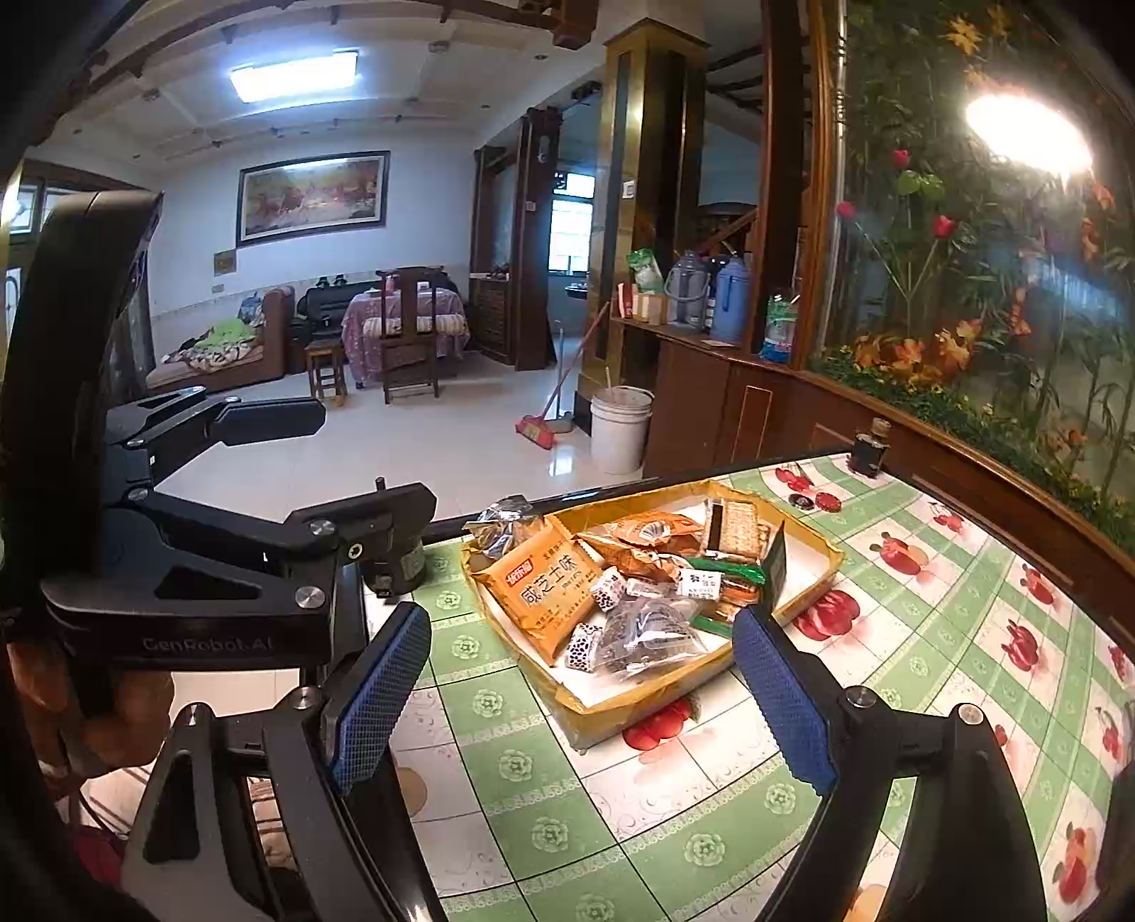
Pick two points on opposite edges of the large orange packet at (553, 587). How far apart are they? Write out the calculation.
True size ≈ 7.1 cm
Endpoints: (518, 546), (582, 620)
Apparent size = √((582 − 518)² + (620 − 546)²) = 98 px
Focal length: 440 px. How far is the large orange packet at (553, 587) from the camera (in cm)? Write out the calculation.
Depth = focal length × true size ÷ apparent size = 440 × 7.1 ÷ 98 = 31.9 cm
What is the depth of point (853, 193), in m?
1.05
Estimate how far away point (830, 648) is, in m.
0.30
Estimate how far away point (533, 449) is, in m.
2.43
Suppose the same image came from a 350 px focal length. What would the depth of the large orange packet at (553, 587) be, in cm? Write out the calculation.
Depth = focal length × true size ÷ apparent size = 350 × 7.1 ÷ 98 = 25.4 cm
